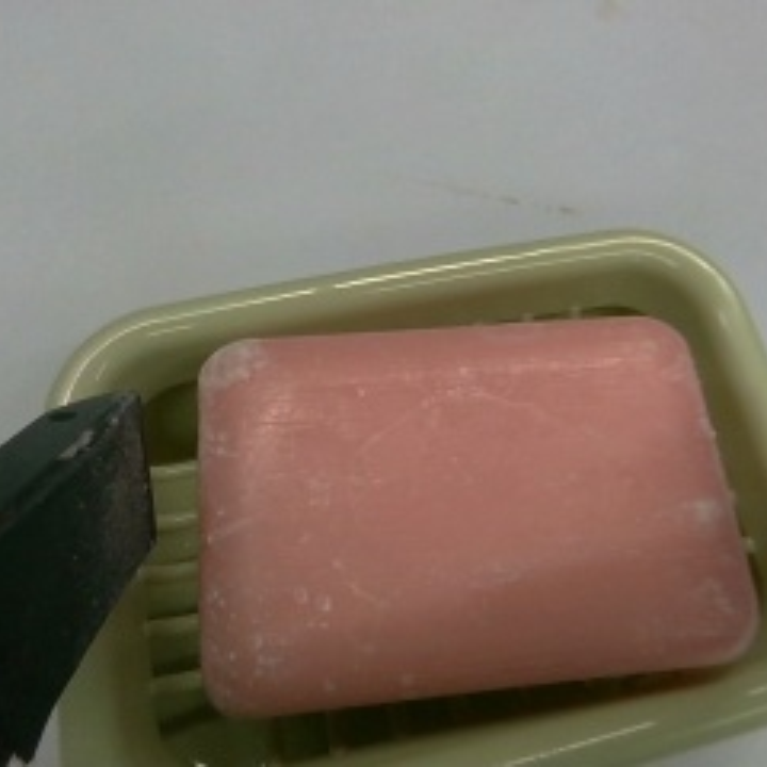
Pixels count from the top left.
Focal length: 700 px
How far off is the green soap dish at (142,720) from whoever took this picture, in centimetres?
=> 9.4
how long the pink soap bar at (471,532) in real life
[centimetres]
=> 7.3
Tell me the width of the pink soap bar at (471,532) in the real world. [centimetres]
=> 4.9
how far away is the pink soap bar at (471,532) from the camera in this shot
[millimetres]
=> 93
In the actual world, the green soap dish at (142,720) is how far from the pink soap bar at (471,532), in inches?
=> 2.0
